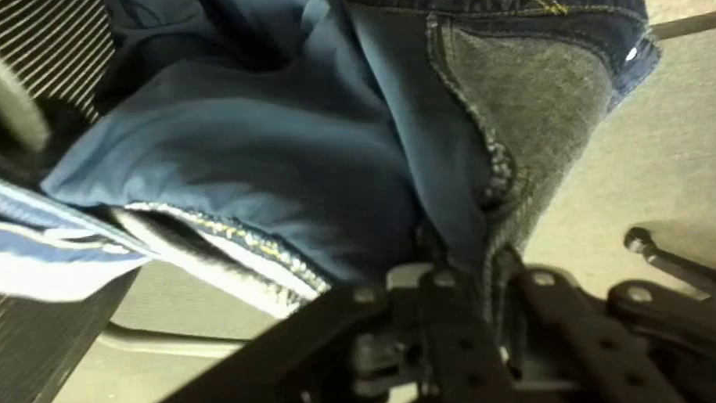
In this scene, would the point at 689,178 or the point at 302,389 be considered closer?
the point at 302,389

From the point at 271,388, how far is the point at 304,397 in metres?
0.011

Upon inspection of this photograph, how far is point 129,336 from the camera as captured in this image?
0.664 metres

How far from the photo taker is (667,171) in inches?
51.53

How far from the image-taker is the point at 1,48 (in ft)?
1.426

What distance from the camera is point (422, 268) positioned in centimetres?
14.0

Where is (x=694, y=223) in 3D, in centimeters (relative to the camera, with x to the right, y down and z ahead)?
(81.9, 5.3, 141.0)

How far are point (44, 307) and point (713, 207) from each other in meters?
1.411

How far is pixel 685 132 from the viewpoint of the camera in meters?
1.237

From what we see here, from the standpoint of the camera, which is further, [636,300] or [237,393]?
[636,300]

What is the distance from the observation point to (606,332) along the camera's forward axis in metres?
0.102

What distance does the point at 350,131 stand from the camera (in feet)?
0.539

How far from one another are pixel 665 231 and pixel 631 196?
0.159 metres

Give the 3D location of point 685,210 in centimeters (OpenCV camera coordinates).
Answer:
(78.4, 2.2, 138.5)

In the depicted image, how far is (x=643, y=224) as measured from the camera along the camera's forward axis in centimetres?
142.2

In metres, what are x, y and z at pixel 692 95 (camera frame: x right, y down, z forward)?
(0.686, -0.218, 1.181)

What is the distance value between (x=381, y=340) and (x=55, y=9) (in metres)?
0.475

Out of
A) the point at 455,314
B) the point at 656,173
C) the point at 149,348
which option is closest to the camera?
the point at 455,314

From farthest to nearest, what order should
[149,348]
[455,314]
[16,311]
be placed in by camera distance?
[149,348] → [16,311] → [455,314]

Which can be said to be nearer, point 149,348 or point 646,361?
point 646,361

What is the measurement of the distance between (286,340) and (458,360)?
3.2 cm

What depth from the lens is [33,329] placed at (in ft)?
1.766
